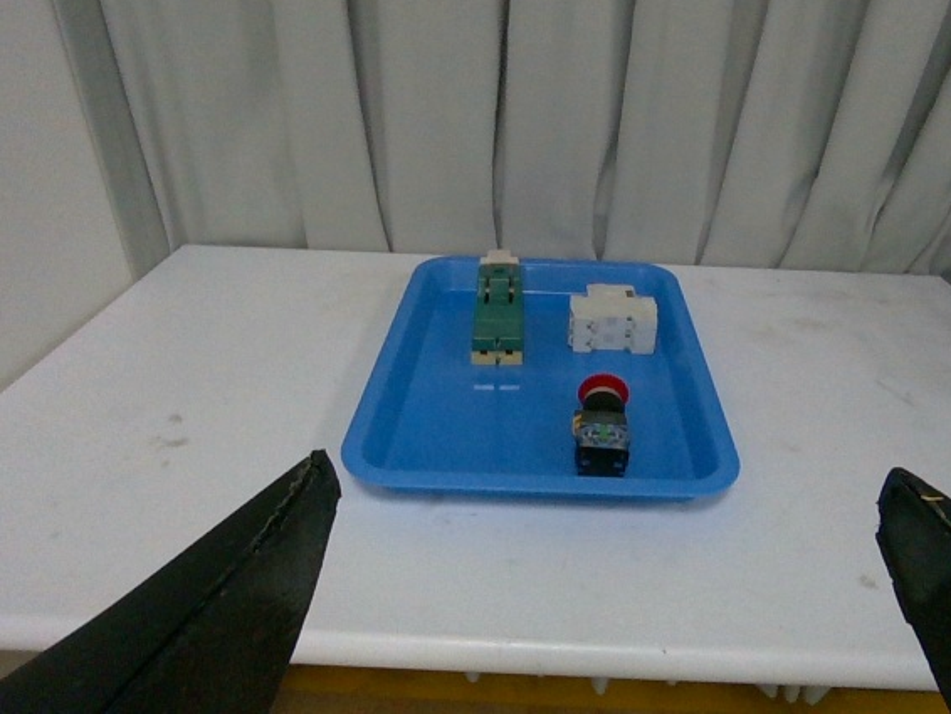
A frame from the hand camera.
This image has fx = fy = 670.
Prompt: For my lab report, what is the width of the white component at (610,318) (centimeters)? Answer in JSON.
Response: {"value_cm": 7.5}

